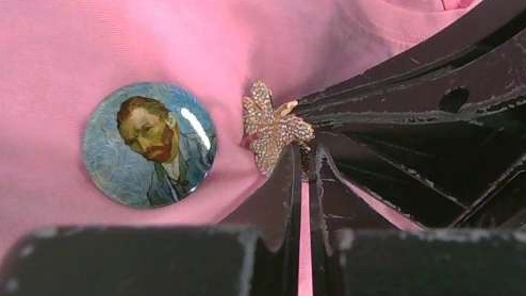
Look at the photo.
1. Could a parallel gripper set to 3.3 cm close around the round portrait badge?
no
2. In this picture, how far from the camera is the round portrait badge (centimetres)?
14.4 cm
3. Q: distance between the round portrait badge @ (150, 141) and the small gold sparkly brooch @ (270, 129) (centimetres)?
4.4 cm
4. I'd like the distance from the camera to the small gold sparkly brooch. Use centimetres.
16.2 cm
